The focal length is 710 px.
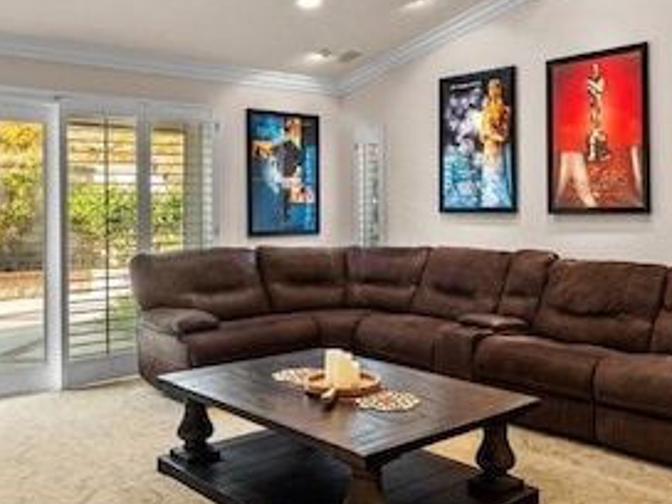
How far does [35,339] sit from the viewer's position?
5334mm

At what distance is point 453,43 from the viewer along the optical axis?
18.6 ft

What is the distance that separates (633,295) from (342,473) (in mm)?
2126

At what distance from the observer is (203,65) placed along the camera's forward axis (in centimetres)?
589

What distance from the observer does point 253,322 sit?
530 cm

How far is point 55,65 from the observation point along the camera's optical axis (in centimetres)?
527

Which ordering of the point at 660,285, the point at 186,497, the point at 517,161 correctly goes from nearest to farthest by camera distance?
1. the point at 186,497
2. the point at 660,285
3. the point at 517,161

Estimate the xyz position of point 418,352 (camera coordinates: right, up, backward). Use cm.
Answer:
(58, -67, -489)

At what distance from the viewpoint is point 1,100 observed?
502 centimetres

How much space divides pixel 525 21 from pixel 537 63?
36 cm

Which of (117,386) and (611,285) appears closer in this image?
(611,285)

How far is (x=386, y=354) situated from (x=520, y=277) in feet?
3.62

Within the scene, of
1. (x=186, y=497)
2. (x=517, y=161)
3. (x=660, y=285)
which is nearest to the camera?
(x=186, y=497)

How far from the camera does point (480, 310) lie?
5125 mm

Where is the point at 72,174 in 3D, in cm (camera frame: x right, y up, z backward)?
(-190, 59, -530)

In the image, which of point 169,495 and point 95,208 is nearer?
point 169,495

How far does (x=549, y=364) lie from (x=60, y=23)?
3856 millimetres

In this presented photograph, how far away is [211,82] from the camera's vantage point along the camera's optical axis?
5994 millimetres

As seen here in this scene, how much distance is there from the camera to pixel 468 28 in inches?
217

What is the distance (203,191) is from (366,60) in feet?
6.11

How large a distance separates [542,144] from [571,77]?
0.53 m

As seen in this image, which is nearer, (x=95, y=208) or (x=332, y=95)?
(x=95, y=208)

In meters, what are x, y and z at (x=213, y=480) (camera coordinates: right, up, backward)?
(-0.55, -1.04, -3.42)
